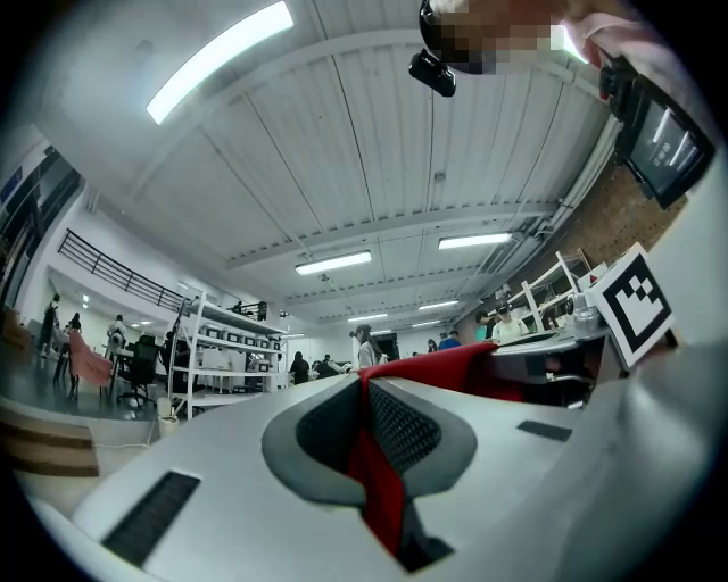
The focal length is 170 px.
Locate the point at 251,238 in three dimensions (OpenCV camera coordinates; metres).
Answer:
(-1.673, -0.719, 2.277)

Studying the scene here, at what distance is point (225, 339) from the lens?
2.069 m

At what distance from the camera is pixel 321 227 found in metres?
2.346

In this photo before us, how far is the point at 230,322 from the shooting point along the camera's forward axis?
7.784ft

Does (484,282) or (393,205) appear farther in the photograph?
(484,282)

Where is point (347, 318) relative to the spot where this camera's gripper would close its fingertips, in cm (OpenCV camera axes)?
(-48.8, 98.8, 516.6)

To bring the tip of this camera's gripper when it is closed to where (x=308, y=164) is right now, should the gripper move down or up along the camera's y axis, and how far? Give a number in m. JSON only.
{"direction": "up", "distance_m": 1.304}

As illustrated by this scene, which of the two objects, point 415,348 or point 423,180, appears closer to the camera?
point 423,180

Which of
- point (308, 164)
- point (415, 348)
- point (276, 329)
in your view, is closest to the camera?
point (308, 164)

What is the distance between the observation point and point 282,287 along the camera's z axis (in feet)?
12.315

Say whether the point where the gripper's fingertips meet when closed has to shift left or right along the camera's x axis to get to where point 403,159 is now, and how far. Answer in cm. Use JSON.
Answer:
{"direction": "right", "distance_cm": 41.7}

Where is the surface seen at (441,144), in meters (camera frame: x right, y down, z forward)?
(0.810, -1.446, 1.367)

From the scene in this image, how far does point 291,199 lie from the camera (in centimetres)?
185.0

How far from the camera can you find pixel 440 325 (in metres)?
5.657

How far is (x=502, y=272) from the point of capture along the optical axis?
11.696ft

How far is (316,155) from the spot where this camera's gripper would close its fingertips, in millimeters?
1942

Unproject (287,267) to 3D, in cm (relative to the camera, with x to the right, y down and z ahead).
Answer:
(-144.2, -34.3, 310.2)

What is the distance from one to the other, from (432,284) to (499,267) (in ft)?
5.501

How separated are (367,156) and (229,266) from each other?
9.243 ft

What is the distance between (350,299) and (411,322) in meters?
2.171

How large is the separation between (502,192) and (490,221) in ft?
1.900

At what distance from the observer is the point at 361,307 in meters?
5.145

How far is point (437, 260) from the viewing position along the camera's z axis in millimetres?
3393

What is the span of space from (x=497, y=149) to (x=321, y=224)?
94.83 inches

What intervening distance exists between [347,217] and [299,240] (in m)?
0.738

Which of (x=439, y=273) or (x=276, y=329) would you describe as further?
(x=439, y=273)

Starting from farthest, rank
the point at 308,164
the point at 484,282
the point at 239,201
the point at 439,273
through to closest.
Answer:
the point at 484,282
the point at 439,273
the point at 239,201
the point at 308,164
